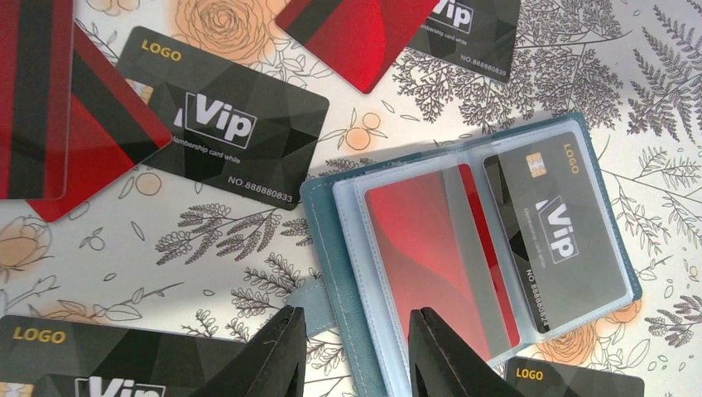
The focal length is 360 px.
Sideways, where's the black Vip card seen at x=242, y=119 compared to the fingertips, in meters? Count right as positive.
-0.05
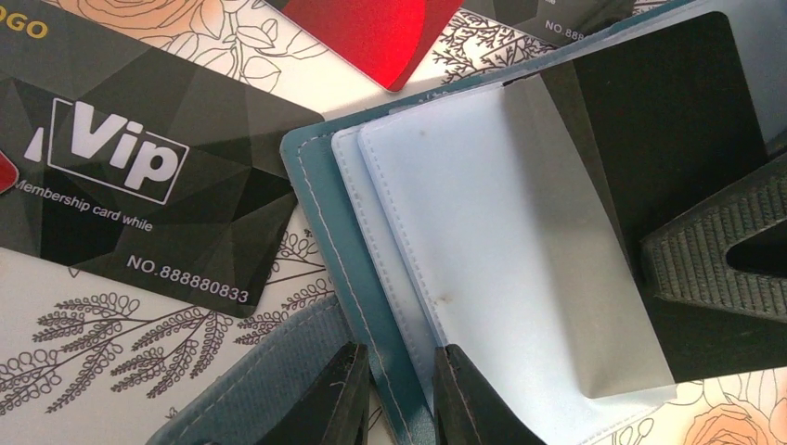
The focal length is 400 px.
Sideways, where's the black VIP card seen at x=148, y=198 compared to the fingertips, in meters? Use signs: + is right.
-0.06
